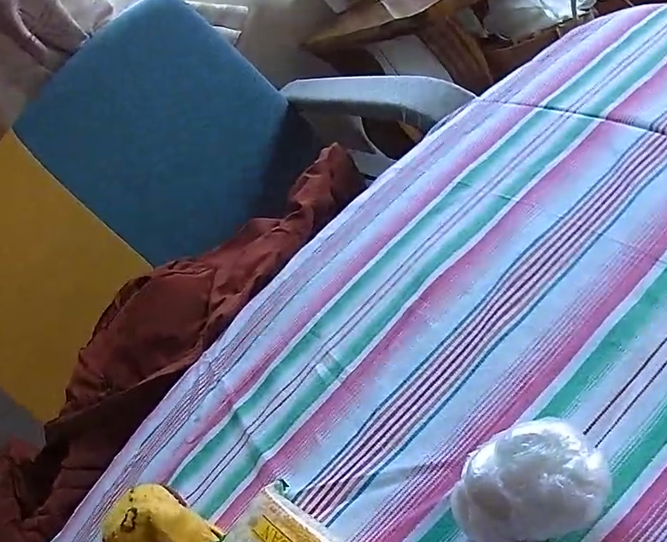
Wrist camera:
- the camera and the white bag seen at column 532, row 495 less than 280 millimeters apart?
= yes
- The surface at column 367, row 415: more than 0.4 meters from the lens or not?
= no
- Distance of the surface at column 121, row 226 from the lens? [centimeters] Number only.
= 86.9
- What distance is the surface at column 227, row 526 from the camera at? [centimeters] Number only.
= 28.5
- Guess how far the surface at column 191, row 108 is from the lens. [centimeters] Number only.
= 87.1
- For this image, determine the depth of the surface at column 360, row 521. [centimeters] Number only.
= 22.8
